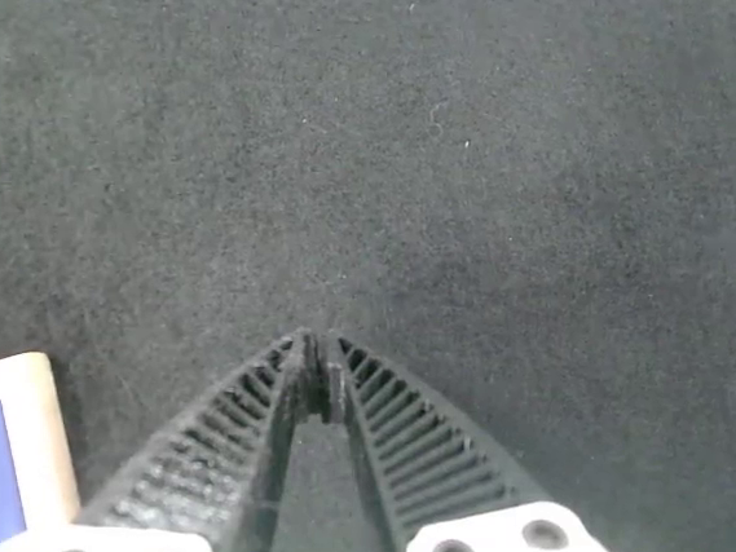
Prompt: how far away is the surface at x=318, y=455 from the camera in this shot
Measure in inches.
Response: 6.3 in or so.

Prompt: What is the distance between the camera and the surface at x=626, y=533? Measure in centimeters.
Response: Maybe 15.5 cm.

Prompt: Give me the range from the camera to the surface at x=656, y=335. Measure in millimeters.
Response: I'd say 163 mm.

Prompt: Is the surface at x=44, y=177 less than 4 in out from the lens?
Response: No.

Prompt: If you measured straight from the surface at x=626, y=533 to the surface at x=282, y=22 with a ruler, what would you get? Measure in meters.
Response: About 0.176 m.

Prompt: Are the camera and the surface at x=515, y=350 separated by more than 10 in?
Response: No.

